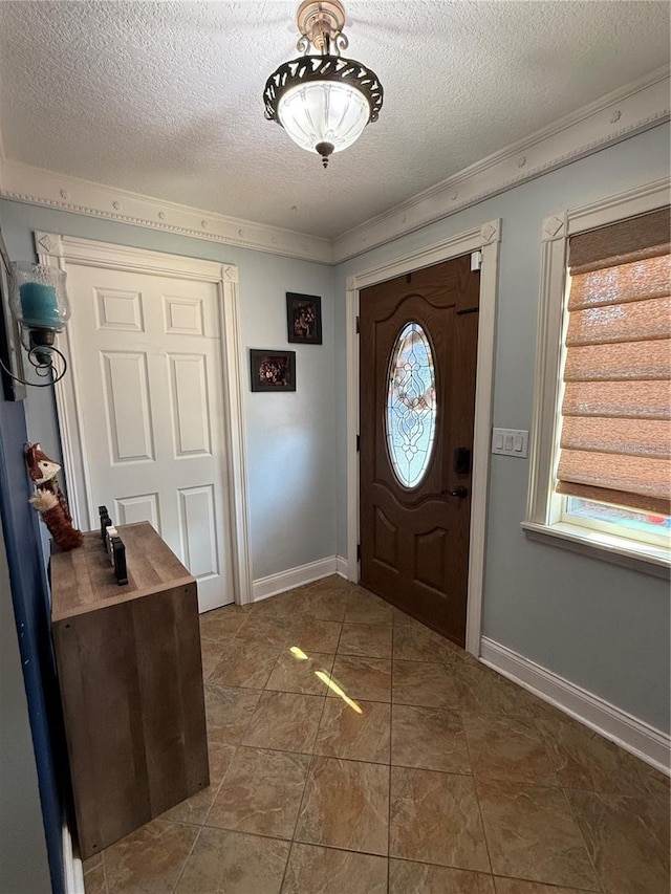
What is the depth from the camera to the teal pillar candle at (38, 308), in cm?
124.2
